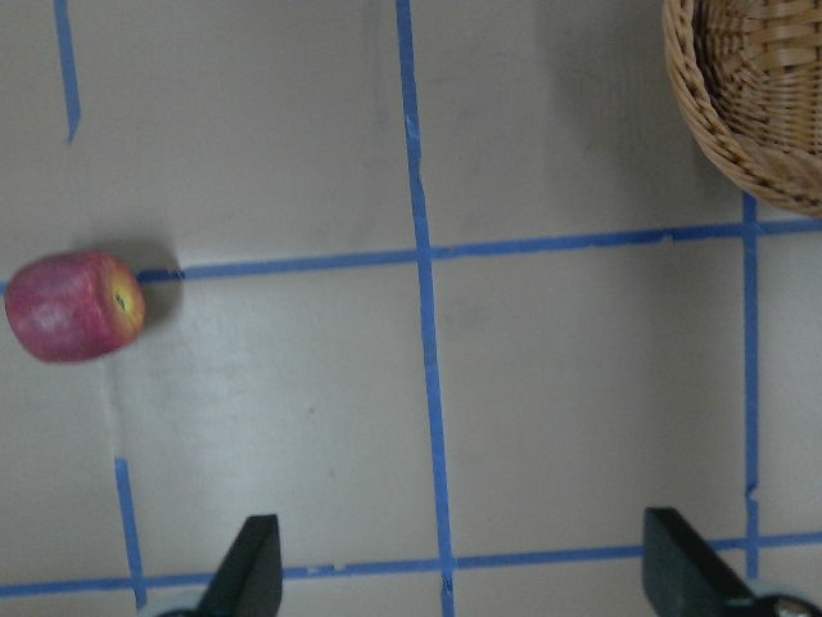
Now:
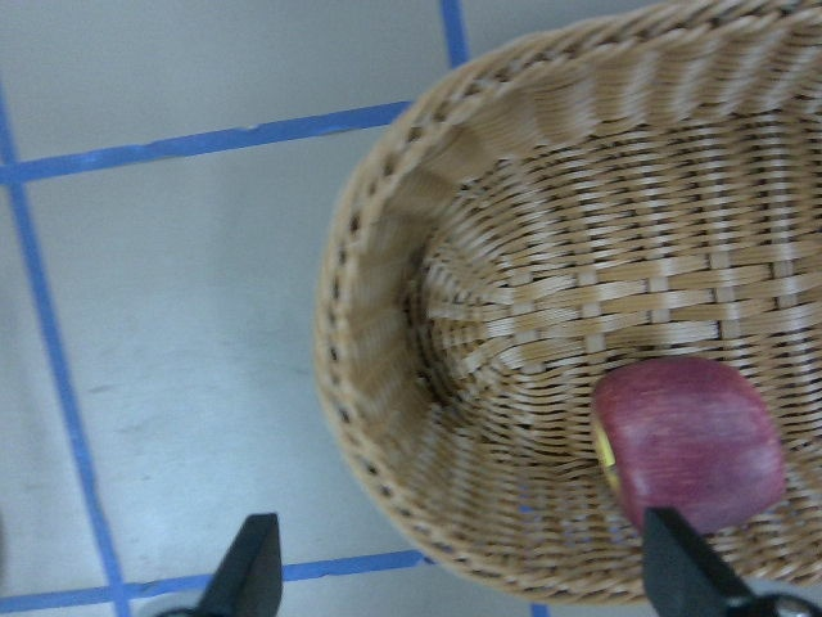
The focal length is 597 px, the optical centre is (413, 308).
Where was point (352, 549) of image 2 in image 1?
[614, 224]
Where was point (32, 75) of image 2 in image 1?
out of view
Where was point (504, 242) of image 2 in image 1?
out of view
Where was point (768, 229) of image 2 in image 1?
out of view
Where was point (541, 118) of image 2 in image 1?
out of view
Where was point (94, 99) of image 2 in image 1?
out of view
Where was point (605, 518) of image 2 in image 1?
out of view
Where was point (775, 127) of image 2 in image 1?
out of view
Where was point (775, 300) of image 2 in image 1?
out of view
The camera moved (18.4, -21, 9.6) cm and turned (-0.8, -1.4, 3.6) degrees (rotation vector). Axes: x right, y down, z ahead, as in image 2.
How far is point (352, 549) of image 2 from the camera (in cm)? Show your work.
In image 1: (614, 224)
Lens distortion: small
With the camera's turn undone = (614, 224) rotated by (0.8, 1.4, -3.6) degrees = (625, 202)
Shift in y = 202 - 549 = -347 px
Pixels from centre = 202 - 308 = -106 px
Depth = (focal length · move down - pixels from centre · move ahead) / shift = (597 · (-21) - (-106) · 9.6) / (-347) = (-12537 - (-1017.6)) / (-347) = -11519.4 / (-347) = 33.2 cm
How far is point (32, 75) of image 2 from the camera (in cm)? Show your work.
In image 1: out of view, so can't triangulate
Depth by eye ≈ 29.8 cm
